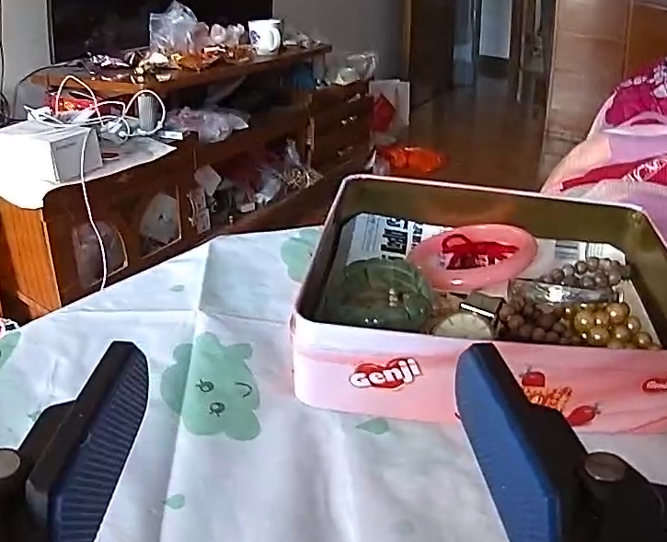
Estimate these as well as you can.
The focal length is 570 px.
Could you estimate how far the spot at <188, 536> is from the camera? 18.3 cm.
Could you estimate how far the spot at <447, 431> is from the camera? 23.9 cm.
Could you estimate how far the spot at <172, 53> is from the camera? 128.3 cm.
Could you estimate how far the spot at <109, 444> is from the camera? 9.0 cm.
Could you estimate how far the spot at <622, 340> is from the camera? 25.2 cm.
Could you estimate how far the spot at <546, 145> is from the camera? 283.1 cm.
